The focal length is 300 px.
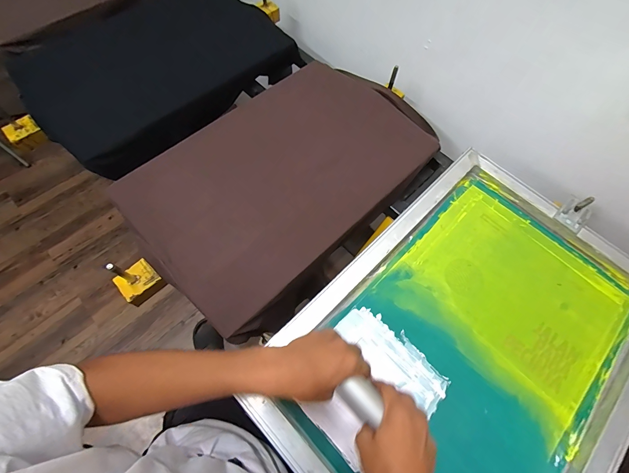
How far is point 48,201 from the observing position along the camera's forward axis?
1534 mm

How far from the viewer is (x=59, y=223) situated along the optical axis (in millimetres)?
1523

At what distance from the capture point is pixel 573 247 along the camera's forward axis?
0.60 metres

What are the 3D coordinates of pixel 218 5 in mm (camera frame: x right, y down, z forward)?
(-316, -760, 993)

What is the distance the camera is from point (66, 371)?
0.29 m

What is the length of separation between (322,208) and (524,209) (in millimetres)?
415

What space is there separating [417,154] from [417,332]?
1.269 feet

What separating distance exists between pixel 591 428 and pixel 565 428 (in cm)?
3.9

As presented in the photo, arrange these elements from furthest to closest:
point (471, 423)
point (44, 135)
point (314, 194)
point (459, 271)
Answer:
point (44, 135) > point (314, 194) > point (459, 271) > point (471, 423)

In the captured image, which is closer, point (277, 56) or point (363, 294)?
point (363, 294)

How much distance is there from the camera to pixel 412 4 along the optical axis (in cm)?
78.6

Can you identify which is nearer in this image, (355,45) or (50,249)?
(355,45)

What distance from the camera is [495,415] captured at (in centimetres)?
47.5

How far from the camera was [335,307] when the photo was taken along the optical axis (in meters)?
0.51

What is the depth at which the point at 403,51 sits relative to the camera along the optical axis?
887mm

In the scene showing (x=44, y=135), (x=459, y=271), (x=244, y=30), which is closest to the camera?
(x=459, y=271)

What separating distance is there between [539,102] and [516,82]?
0.234 ft

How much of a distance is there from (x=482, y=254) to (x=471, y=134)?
425 mm

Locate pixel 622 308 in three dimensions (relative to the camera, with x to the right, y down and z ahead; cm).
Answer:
(55.6, 13.0, 55.4)

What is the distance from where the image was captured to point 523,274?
1.868ft

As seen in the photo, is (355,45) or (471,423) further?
(355,45)

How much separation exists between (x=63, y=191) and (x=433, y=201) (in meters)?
1.84

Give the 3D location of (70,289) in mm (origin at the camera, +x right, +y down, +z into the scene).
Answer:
(-1098, 240, 1358)
